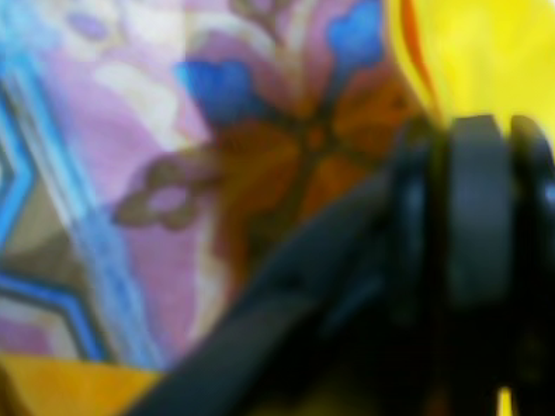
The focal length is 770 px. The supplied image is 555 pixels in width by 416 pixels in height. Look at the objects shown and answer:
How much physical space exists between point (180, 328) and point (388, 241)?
7.6 cm

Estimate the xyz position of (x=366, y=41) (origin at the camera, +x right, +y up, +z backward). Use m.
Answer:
(0.020, 0.037, -0.170)

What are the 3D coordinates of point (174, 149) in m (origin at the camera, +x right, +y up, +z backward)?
(-0.019, 0.011, -0.159)

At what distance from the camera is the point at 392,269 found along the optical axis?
0.092 meters

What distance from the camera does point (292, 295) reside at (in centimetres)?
8.8

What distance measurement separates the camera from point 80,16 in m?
0.152

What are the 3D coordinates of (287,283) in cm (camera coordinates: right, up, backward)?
(0.2, -0.9, -9.0)

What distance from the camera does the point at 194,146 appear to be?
16.0 cm

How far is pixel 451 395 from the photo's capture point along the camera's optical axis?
0.096 metres

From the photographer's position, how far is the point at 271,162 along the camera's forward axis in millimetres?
166

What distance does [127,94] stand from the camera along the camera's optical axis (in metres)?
0.156

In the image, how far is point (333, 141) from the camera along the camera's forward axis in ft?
0.555

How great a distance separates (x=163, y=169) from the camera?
159mm

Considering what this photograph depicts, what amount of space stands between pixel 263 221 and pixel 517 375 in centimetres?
8.0
